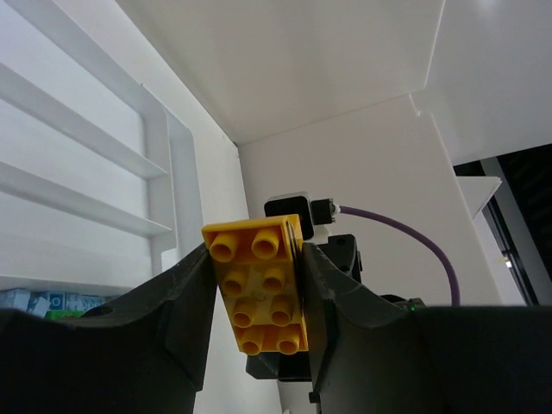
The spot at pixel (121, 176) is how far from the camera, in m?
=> Around 0.398 meters.
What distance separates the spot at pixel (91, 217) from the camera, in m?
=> Around 0.332 meters.
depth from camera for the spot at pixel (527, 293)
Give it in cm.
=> Around 313.8 centimeters.
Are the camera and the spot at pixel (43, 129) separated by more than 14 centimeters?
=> Yes.
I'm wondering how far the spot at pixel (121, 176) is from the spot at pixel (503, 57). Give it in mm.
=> Around 934 millimeters.
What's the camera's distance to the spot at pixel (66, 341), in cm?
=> Around 4.5 centimeters.
